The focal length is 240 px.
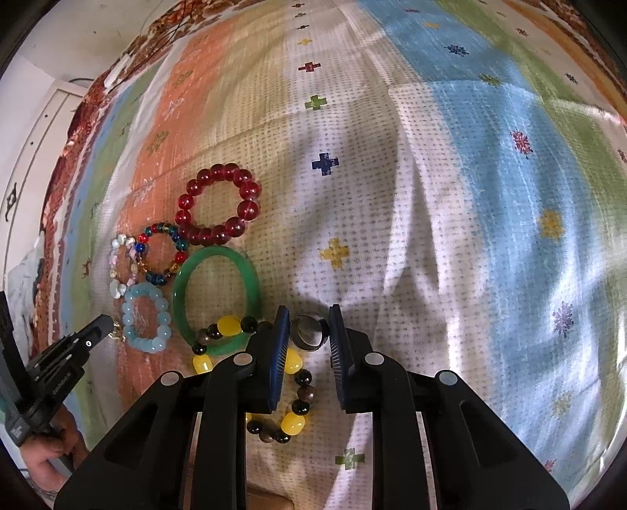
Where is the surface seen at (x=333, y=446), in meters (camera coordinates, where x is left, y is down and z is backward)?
(-0.011, 0.104, -0.102)

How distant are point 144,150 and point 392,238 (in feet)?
0.978

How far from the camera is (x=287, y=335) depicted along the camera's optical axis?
0.105 metres

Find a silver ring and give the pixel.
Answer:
(309, 333)

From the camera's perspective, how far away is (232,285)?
0.481ft

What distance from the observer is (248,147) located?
163mm

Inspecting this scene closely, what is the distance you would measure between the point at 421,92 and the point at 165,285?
241mm

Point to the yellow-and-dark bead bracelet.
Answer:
(290,362)

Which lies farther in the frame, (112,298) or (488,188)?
(112,298)

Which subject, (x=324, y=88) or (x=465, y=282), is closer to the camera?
(x=465, y=282)

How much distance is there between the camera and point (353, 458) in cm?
9.6

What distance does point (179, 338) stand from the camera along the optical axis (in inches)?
5.95

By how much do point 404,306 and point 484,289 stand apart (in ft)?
0.150

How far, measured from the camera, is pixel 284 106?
0.529ft

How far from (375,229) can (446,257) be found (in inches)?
1.61

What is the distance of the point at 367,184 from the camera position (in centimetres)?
12.9

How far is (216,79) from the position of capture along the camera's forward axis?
210mm

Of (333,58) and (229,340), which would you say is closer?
(229,340)

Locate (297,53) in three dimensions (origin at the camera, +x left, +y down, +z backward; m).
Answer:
(0.015, -0.205, -0.178)
